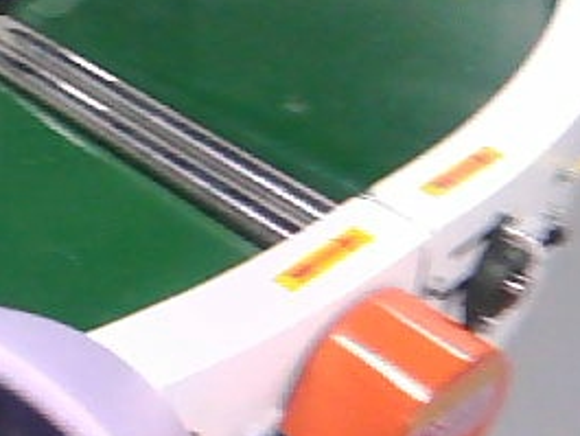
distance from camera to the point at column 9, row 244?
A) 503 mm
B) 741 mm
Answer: B) 741 mm
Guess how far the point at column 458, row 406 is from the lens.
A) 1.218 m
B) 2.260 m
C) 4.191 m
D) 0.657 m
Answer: D) 0.657 m
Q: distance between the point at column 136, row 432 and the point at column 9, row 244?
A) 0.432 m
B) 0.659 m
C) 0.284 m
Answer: B) 0.659 m
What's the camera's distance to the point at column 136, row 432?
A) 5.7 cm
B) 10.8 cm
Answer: B) 10.8 cm
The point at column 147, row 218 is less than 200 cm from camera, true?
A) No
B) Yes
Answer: B) Yes
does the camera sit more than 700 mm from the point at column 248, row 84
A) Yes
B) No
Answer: A) Yes
